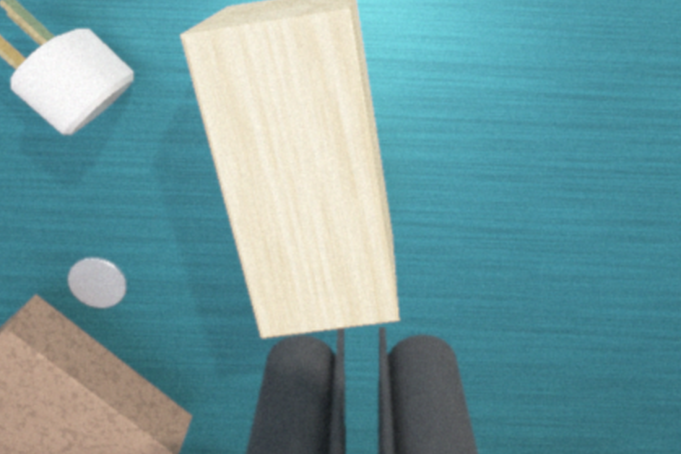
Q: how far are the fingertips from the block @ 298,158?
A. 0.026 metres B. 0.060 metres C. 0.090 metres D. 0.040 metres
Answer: C
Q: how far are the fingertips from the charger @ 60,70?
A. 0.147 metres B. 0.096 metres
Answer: A
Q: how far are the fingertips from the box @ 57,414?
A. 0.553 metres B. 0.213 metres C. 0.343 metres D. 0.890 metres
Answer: B
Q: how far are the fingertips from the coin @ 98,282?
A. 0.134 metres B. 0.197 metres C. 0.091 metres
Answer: B
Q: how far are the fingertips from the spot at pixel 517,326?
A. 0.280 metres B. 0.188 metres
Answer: B
